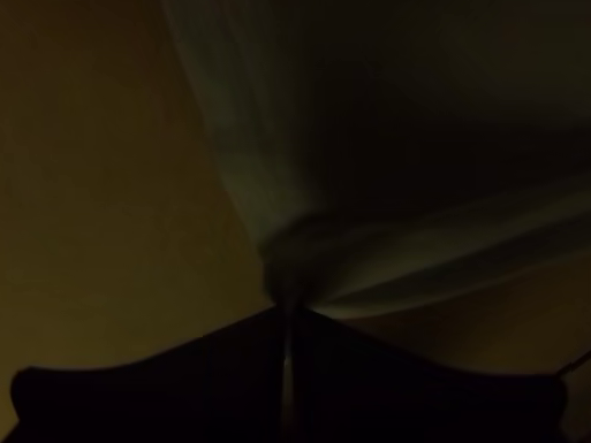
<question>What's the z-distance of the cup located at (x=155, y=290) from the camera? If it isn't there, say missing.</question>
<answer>missing</answer>
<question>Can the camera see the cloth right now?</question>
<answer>yes</answer>
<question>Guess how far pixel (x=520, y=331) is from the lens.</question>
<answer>238 millimetres</answer>
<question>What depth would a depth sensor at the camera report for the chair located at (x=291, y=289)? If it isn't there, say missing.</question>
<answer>missing</answer>
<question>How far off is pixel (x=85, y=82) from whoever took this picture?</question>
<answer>113 millimetres</answer>
